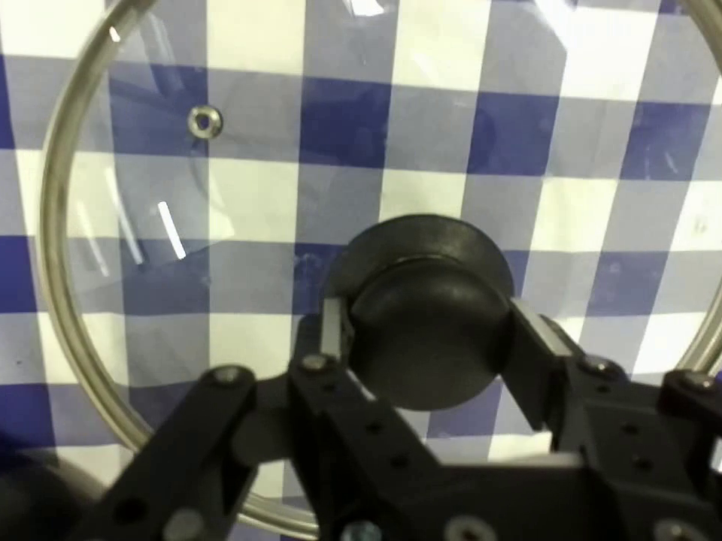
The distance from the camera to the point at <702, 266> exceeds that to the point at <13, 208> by 8.9cm.
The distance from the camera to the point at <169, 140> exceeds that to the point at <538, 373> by 10.6cm.
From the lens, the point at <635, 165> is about 30.4cm away.
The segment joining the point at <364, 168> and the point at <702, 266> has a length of 21.0cm.
